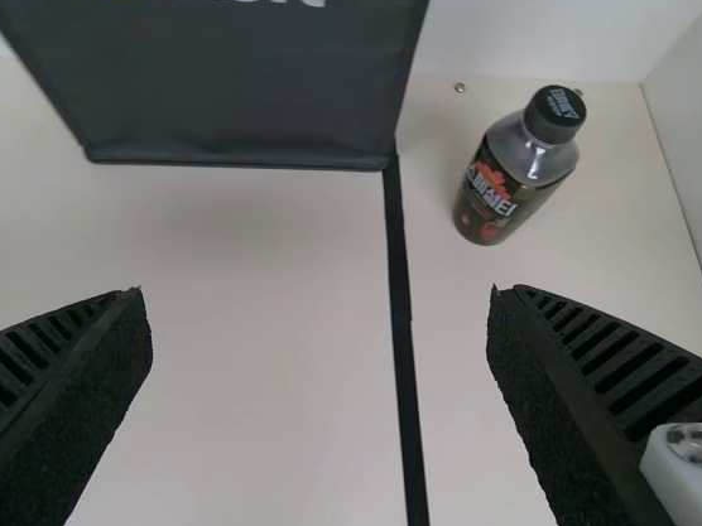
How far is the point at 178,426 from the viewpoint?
15.30 inches

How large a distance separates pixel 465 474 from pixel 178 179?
370 millimetres

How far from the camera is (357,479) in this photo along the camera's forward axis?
38.4 cm

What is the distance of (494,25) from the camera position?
1.688 feet

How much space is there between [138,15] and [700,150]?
1.751ft

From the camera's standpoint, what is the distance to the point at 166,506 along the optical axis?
1.197 ft

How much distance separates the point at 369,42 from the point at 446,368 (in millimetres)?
271

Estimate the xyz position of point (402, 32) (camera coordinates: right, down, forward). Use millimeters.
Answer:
(37, -168, 361)

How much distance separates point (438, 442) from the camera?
1.316ft

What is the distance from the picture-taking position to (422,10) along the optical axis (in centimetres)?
34.6

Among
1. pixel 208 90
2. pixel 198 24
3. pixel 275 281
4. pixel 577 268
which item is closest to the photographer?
pixel 198 24

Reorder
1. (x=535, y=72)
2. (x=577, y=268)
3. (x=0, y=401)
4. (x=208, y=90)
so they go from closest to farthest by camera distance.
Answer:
(x=0, y=401)
(x=208, y=90)
(x=577, y=268)
(x=535, y=72)

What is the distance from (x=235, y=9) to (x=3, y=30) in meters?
0.158

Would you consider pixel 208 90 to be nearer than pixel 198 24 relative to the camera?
No

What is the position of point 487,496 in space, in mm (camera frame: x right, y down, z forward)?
(109, 185, 387)

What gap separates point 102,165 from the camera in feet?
1.576

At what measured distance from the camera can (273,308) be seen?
0.436 metres

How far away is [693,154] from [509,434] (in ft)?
1.176

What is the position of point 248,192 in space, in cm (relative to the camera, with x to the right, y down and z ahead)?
(-9.9, -6.8, 48.2)

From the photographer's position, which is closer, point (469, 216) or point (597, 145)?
point (469, 216)

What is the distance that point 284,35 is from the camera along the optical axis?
359 millimetres

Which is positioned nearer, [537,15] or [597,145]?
[537,15]

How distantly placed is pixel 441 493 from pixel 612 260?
0.284 metres
